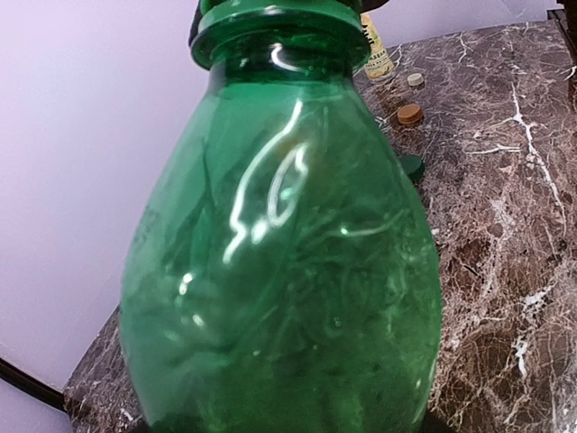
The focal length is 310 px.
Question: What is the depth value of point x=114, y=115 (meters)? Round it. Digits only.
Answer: 0.55

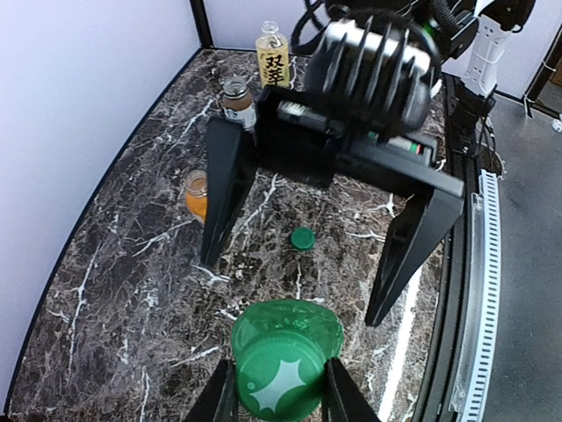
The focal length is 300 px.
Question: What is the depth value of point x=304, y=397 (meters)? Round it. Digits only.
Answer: 0.08

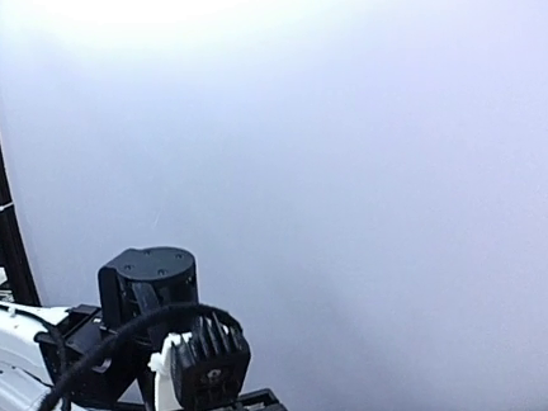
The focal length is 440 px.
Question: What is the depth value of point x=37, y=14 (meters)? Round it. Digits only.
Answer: 0.48

